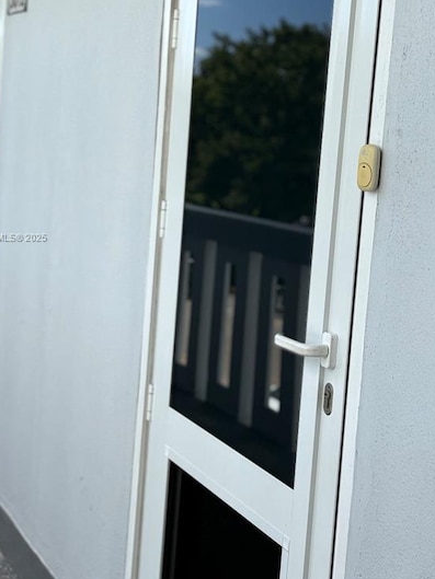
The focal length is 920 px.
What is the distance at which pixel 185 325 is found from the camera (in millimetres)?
3346

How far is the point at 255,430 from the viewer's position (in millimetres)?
2650

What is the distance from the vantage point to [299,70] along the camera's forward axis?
6.57 m

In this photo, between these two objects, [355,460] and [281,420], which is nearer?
[355,460]

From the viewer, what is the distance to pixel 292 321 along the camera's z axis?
11.8ft

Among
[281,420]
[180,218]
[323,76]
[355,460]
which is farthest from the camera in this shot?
[323,76]

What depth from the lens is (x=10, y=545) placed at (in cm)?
341

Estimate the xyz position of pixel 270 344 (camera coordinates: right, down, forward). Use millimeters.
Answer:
(218, 226, 3794)

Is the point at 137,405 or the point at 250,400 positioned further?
the point at 250,400

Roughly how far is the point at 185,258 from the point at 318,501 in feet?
2.93

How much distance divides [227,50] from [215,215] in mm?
3042

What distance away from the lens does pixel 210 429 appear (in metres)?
2.33

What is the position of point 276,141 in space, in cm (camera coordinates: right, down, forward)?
(43, -109, 667)

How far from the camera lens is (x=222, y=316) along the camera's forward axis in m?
3.93

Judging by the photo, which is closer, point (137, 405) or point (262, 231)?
point (137, 405)

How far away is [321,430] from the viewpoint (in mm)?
1827

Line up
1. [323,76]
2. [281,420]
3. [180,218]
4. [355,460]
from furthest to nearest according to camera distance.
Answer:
[323,76] > [281,420] > [180,218] > [355,460]

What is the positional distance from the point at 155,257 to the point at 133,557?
835 millimetres

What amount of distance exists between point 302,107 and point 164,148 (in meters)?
4.35

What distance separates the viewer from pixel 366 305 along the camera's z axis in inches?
66.4

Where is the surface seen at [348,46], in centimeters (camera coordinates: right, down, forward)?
(25, -46, 172)

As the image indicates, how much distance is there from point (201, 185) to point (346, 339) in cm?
297

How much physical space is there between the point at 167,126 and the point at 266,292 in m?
1.46
